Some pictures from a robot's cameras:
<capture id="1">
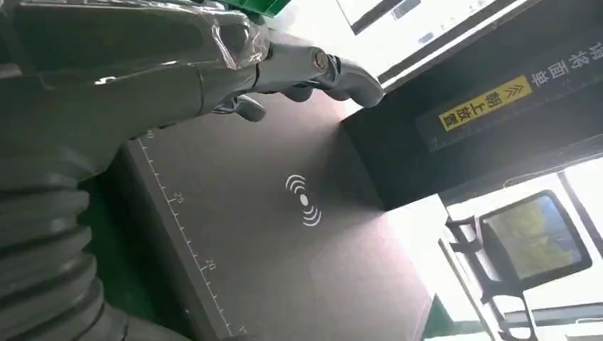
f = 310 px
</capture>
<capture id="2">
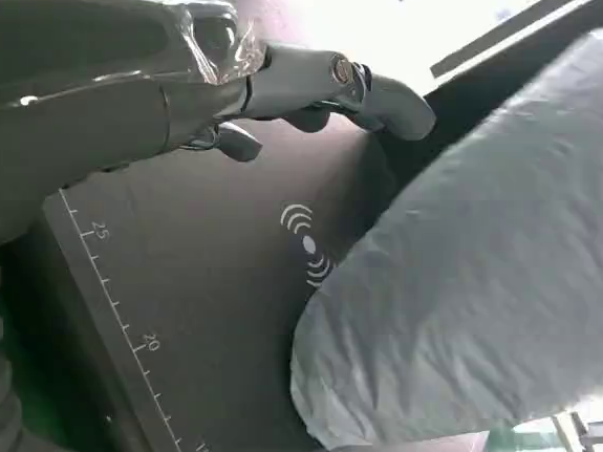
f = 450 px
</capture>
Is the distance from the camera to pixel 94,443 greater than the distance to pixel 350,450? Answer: nope
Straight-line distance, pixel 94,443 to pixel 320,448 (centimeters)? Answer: About 11 centimeters apart.
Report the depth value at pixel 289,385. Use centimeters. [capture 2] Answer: It's roughly 22 centimeters from the lens.
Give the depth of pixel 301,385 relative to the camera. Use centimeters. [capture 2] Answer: 22 centimeters from the camera.
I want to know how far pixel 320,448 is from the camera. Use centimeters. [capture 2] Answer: Depth: 22 centimeters.
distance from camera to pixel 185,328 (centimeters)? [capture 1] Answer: It's roughly 18 centimeters from the lens.
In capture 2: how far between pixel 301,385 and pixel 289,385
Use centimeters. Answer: About 1 centimeter.
